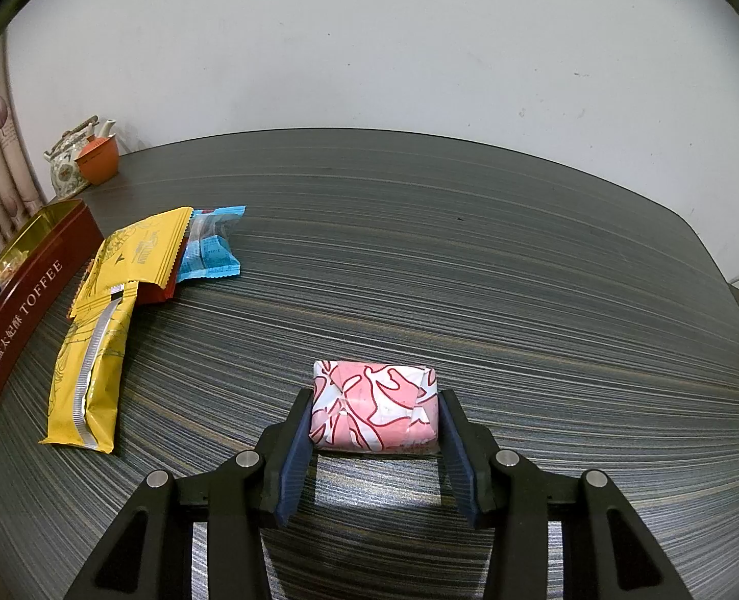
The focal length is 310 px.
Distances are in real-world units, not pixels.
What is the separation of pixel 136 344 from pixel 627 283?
343 mm

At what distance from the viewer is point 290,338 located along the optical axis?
0.501 ft

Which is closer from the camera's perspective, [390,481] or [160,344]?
[390,481]

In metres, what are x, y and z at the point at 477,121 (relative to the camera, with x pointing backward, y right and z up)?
(-0.331, 0.132, 0.225)

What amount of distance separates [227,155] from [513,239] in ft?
1.108

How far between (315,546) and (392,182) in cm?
26.4

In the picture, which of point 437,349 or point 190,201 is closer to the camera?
point 437,349

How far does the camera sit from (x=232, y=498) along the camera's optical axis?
0.058 m

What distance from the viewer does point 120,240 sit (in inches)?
6.50

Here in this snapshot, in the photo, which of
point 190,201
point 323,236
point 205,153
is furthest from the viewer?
point 205,153

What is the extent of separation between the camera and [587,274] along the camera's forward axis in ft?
0.614

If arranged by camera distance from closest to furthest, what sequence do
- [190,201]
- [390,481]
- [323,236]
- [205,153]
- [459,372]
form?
1. [390,481]
2. [459,372]
3. [323,236]
4. [190,201]
5. [205,153]

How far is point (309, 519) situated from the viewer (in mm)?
96

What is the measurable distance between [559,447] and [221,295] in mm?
196

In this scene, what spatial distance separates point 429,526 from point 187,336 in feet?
0.499

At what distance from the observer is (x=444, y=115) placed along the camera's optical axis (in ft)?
1.106

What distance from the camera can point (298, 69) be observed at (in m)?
0.325

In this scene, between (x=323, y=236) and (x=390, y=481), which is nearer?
(x=390, y=481)

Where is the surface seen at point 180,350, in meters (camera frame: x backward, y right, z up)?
(-0.147, -0.102, -0.026)

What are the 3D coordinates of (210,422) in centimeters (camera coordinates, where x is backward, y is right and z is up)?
(-12.1, -7.2, -5.4)

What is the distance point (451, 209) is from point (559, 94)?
0.247m

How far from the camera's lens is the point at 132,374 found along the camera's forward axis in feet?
0.443

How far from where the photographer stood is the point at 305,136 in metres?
0.359
